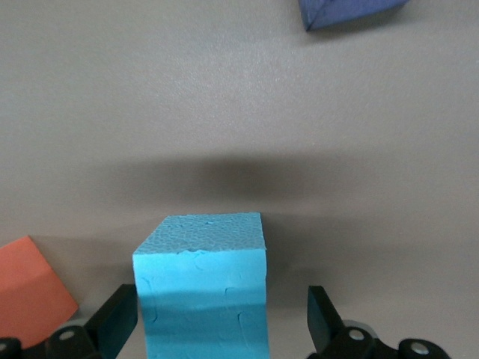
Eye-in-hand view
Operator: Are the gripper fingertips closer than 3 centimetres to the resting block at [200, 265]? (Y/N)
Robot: N
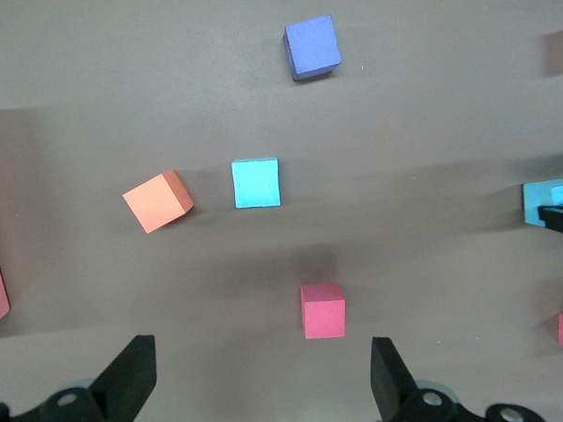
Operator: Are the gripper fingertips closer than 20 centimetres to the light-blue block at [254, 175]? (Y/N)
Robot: N
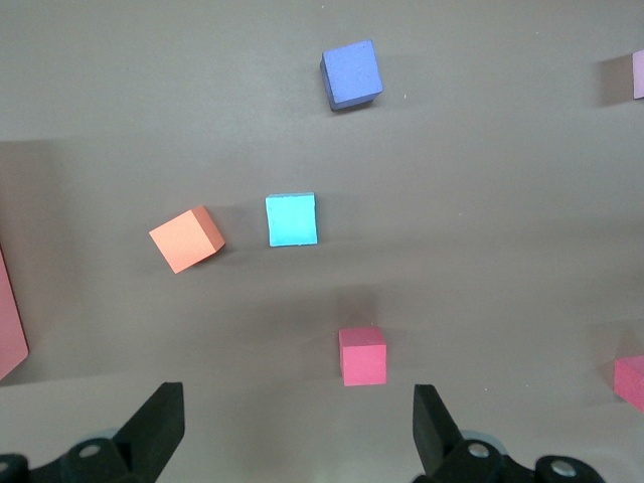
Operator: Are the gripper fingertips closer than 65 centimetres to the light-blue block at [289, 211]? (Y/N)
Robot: Y
